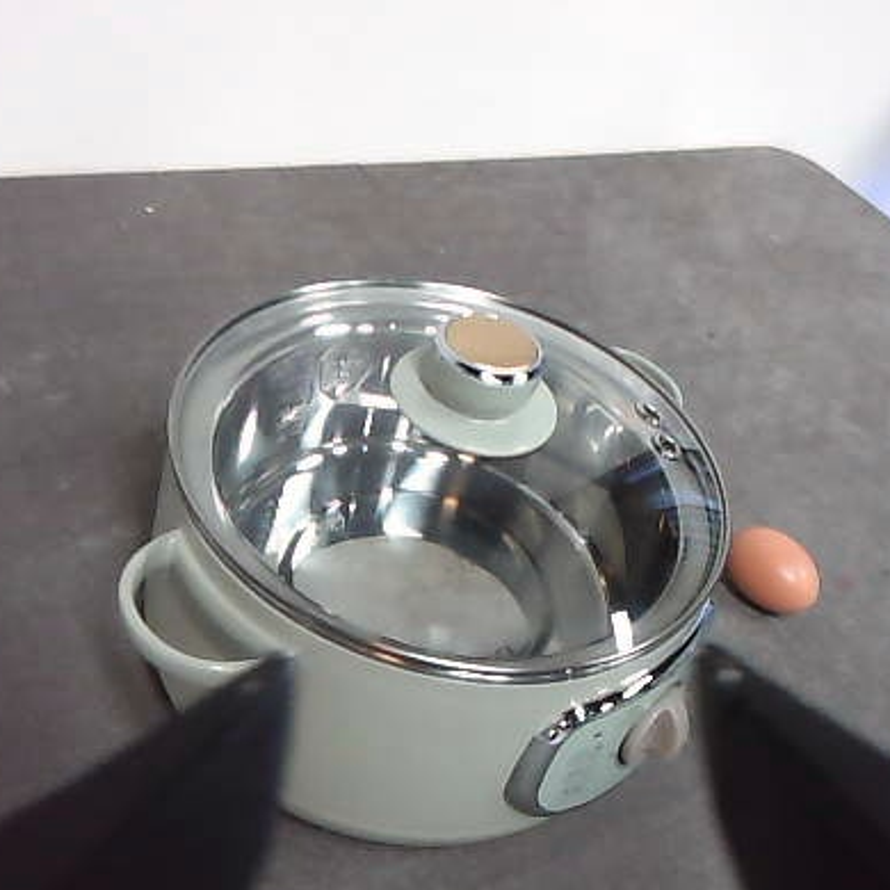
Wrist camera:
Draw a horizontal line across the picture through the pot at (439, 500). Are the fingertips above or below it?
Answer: The fingertips appear below the pot at (439, 500) in the picture.
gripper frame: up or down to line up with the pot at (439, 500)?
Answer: In the tool frame, the vertical direction toward the pot at (439, 500) is down.
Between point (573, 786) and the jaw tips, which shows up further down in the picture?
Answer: Point (573, 786) is further down in the picture.
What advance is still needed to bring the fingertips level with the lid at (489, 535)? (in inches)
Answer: The lid at (489, 535) is 14.9 inches ahead.
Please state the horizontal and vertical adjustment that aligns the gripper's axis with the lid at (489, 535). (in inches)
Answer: In the end effector's frame, pointing the fingers straight at the lid at (489, 535) calls for a shift of 0.1 inches to the left and 5.8 inches down.
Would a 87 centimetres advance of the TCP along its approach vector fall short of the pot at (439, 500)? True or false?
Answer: False
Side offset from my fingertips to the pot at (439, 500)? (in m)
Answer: For the pot at (439, 500): 0.028 metres to the left.
